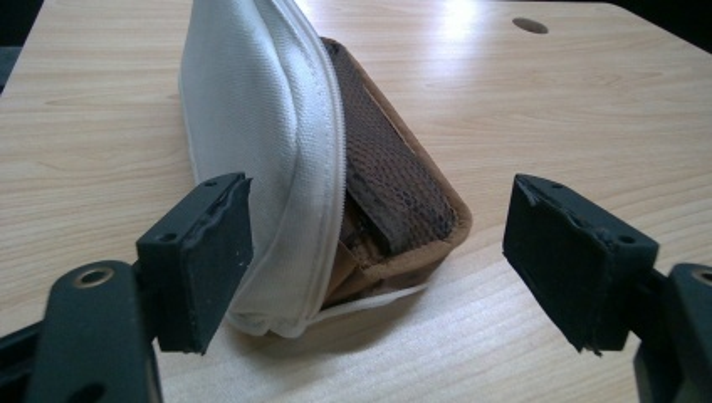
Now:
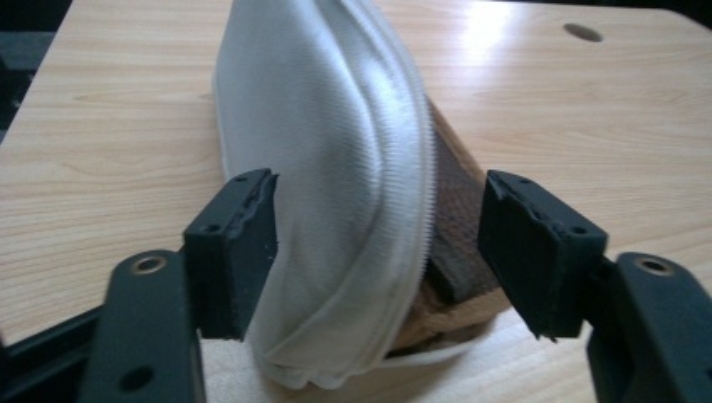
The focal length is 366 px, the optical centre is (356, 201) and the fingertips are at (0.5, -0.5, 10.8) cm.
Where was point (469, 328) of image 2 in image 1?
[409, 277]
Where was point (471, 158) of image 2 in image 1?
[414, 138]
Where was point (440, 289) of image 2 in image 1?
[380, 244]
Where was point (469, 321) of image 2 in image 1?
[404, 269]
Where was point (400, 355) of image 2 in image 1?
[347, 301]
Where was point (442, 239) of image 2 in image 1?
[380, 202]
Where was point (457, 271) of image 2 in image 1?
[392, 227]
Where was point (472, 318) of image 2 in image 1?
[407, 266]
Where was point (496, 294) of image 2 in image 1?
[429, 247]
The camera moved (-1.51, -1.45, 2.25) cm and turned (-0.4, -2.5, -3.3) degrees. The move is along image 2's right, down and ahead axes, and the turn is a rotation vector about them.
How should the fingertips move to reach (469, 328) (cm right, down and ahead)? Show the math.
Match in image 1: (409, 277)
Lens distortion: small
Corrected for the turn = (409, 277) rotated by (0.4, 2.5, 3.3) degrees = (421, 278)
Disparity in y = 278 - 328 = -50 px
Pixels from centre = 278 - 201 = 77 px
Depth = (focal length · move down - pixels from centre · move ahead) / disparity = (366 · (-1.45) - 77 · 2.25) / (-50) = (-530.7 - 173.25) / (-50) = -703.95 / (-50) = 14.1 cm
Right of the camera = (x - centre x) · depth / focal length = (469 - 356) · 14.1 / 366 = 4.4 cm
Down from the camera = (y - centre y) · depth / focal length = (328 - 201) · 14.1 / 366 = 4.9 cm
Offset = (right, down, depth) - fingertips = (4.4, 4.9, 14.1) - (0.5, -0.5, 10.8) = (3.9, 5.4, 3.3) cm
Between the fingers? no
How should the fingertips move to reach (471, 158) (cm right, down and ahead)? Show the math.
Match in image 1: (414, 138)
Lens distortion: small
Corrected for the turn = (414, 138) rotated by (0.4, 2.5, 3.3) degrees = (434, 139)
Disparity in x = 434 - 471 = -37 px
Pixels from centre = 434 - 356 = 78 px
Depth = (focal length · move right - pixels from centre · move ahead) / disparity = (366 · (-1.51) - 78 · 2.25) / (-37) = (-552.66 - 175.5) / (-37) = -728.16 / (-37) = 19.7 cm
Right of the camera = (x - centre x) · depth / focal length = (471 - 356) · 19.7 / 366 = 6.2 cm
Down from the camera = (y - centre y) · depth / focal length = (158 - 201) · 19.7 / 366 = -2.3 cm
Offset = (right, down, depth) - fingertips = (6.2, -2.3, 19.7) - (0.5, -0.5, 10.8) = (5.7, -1.8, 8.9) cm
Between the fingers? no
